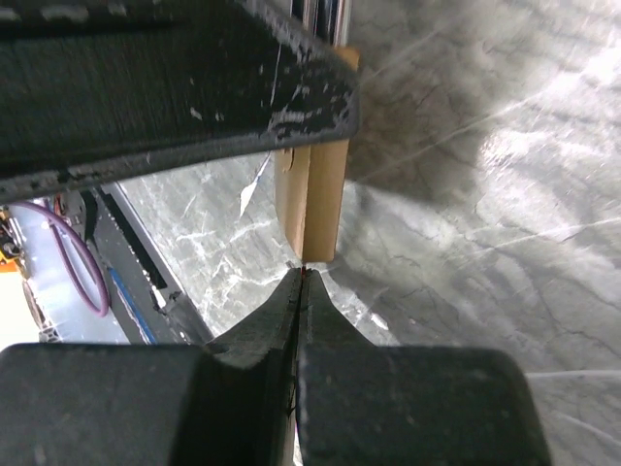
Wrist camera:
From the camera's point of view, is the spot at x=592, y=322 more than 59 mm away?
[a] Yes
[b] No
a
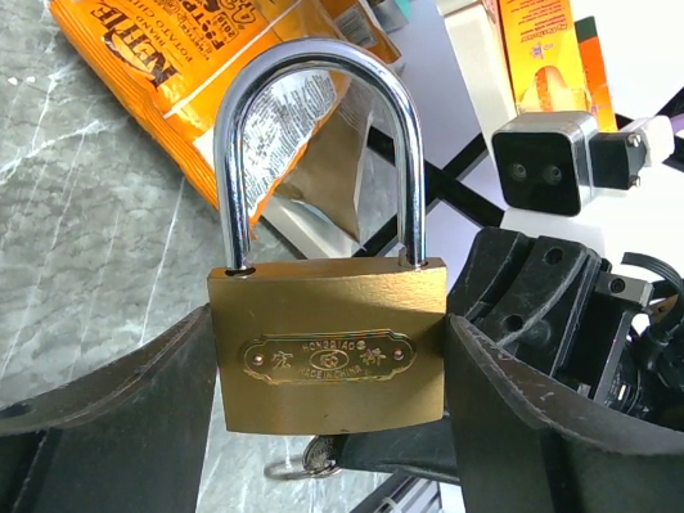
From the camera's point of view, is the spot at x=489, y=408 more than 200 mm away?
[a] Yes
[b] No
b
